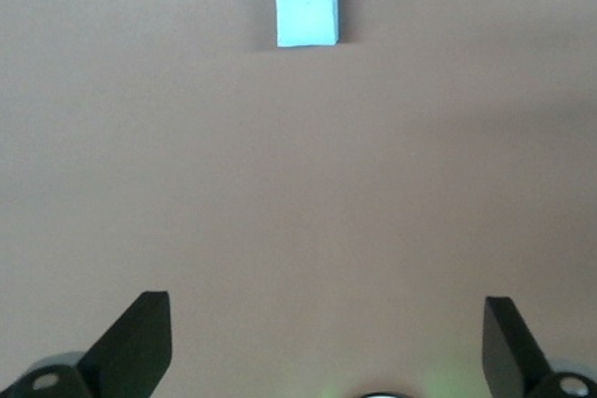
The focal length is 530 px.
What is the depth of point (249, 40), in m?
0.601
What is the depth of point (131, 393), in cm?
12.6
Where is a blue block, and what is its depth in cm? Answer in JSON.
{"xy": [306, 7], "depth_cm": 53.7}
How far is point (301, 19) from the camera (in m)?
0.540
